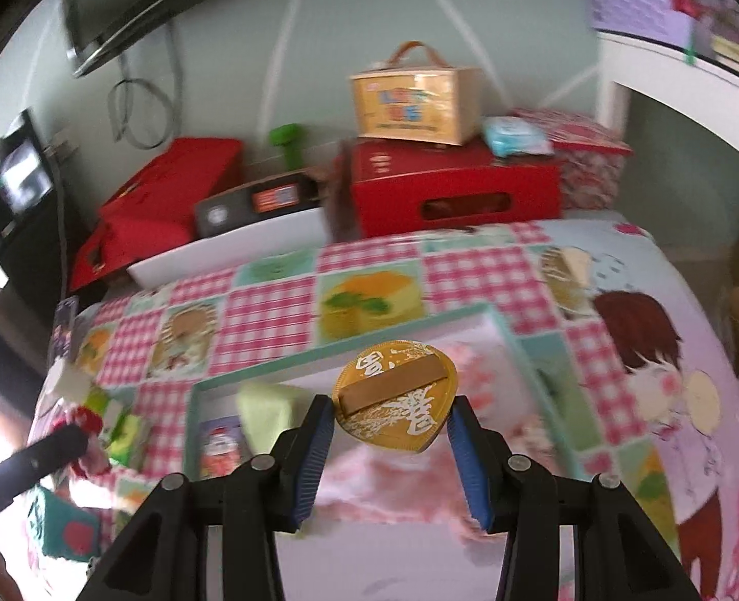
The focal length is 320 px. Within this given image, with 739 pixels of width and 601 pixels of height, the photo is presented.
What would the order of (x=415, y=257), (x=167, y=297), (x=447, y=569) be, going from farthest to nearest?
(x=167, y=297) → (x=415, y=257) → (x=447, y=569)

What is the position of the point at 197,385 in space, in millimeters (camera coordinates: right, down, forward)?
(-165, 78, 259)

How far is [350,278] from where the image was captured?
0.351 metres

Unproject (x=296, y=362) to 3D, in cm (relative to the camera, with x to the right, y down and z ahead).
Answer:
(-6.4, 5.3, 26.5)

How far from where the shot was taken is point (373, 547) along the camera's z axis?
16.7cm

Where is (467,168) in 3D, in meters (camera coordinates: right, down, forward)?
(0.141, -0.196, 0.417)

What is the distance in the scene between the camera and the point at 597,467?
0.540ft

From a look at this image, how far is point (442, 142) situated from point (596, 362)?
0.404 metres

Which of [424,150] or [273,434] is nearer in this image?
[273,434]

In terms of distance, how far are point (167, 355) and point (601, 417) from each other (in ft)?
1.538

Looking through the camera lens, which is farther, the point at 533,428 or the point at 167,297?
the point at 167,297

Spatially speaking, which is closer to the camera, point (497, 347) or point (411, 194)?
point (497, 347)

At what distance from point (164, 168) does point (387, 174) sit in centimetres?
45.3

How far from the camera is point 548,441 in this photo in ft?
0.569

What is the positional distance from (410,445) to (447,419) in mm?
19

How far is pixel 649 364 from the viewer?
200 mm

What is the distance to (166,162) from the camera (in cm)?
51.0

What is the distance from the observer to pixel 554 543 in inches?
1.63

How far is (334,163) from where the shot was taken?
20.73 inches

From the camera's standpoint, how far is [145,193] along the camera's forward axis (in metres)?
0.451

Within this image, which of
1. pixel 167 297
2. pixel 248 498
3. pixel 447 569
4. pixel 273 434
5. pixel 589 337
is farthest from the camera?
pixel 167 297

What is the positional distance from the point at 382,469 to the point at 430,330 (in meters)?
0.138

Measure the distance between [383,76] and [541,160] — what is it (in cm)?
29.3
